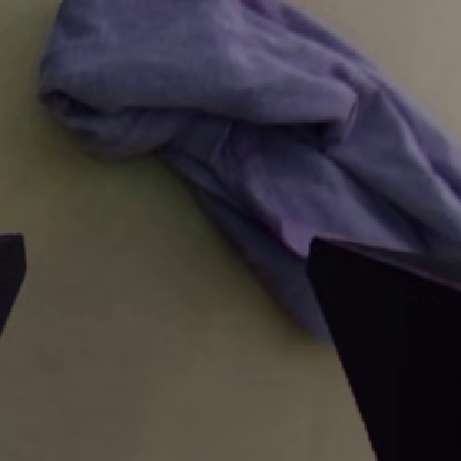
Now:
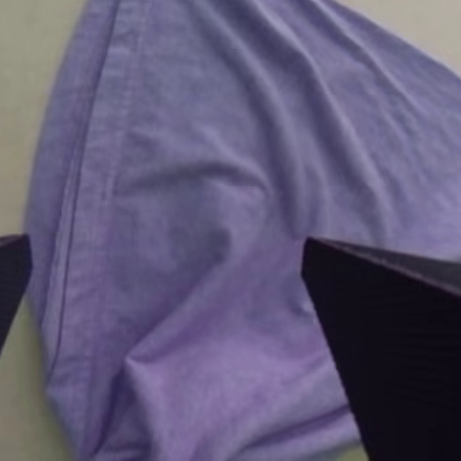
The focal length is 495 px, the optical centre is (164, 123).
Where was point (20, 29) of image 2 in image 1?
out of view
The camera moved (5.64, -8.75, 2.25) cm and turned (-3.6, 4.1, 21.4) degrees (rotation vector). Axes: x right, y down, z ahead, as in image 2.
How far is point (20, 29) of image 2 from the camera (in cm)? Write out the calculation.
In image 1: out of view, so can't triangulate
Estimated depth ≈ 27.3 cm
